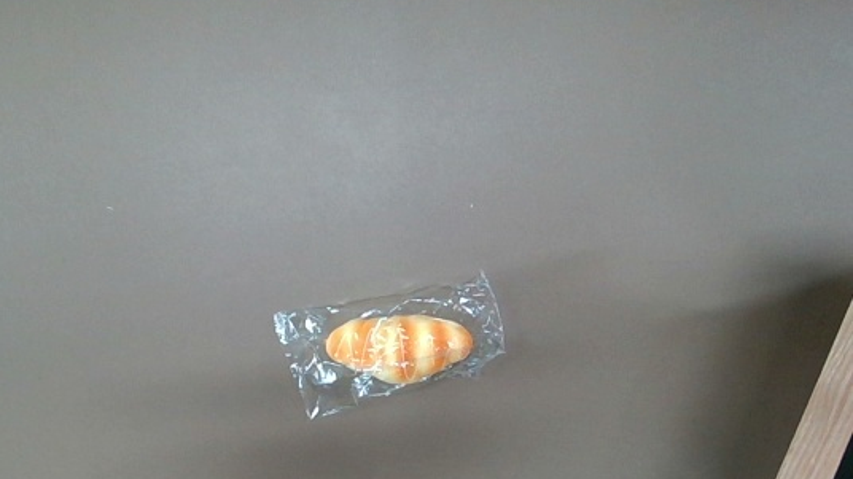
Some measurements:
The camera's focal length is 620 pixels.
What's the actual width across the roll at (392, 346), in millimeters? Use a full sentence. To grasp the roll at (392, 346), the gripper must open about 61 mm.
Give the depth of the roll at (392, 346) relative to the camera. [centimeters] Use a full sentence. From where the picture was taken, the roll at (392, 346) is about 53.9 cm away.
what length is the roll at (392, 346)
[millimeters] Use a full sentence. At its longest, the roll at (392, 346) measures roughly 130 mm.
